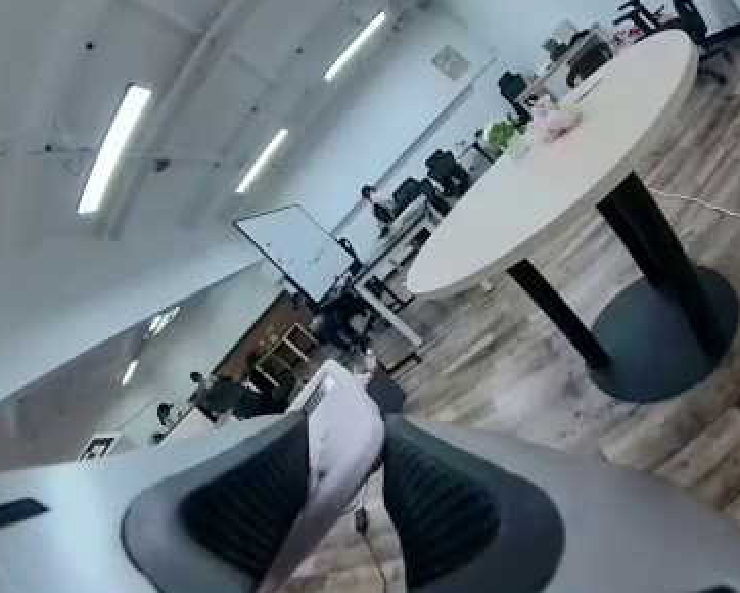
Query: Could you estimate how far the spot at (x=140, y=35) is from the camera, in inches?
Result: Somewhere near 73.4 in.
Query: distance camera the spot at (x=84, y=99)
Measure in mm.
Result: It's about 1906 mm away.
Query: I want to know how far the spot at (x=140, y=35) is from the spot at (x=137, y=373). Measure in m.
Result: I get 6.592 m.
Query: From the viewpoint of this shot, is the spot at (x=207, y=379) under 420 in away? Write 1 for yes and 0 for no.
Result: 1
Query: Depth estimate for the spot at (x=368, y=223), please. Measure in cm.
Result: Depth: 587.8 cm.
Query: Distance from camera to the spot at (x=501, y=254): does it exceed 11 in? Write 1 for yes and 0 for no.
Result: 1
